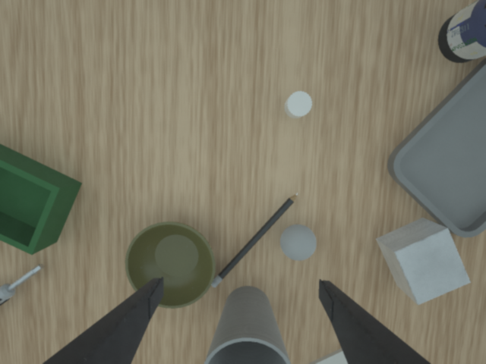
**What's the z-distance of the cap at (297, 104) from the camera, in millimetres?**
305mm

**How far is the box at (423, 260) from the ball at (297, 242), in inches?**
5.1in

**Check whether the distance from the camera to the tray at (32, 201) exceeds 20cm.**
yes

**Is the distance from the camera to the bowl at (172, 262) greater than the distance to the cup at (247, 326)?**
yes

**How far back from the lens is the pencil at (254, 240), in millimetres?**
344mm

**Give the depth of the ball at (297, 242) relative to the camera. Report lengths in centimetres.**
31.1cm

